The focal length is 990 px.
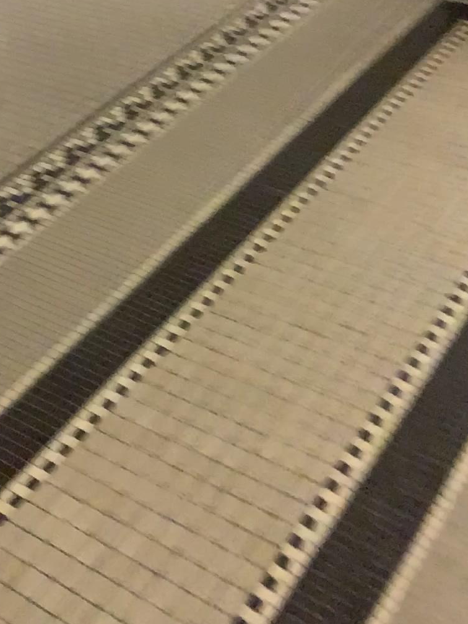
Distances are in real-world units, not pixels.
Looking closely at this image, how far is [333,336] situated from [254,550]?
0.49 m

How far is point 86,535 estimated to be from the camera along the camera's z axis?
5.12ft

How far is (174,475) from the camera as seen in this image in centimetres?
164

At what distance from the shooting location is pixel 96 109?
8.45 feet

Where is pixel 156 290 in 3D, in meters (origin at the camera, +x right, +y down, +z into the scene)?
(-0.16, -0.04, 2.00)

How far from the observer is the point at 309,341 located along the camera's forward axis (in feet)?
6.15

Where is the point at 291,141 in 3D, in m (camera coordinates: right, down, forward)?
(0.14, -0.42, 2.40)

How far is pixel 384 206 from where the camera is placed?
2.18 metres

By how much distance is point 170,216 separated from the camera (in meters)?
2.19

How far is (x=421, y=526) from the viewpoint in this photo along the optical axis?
1544 mm

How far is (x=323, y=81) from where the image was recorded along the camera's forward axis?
2.63 metres

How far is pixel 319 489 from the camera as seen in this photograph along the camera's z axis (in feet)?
5.27

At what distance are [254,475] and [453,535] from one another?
32 centimetres

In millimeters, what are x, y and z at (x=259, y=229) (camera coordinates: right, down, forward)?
(54, -179, 2143)
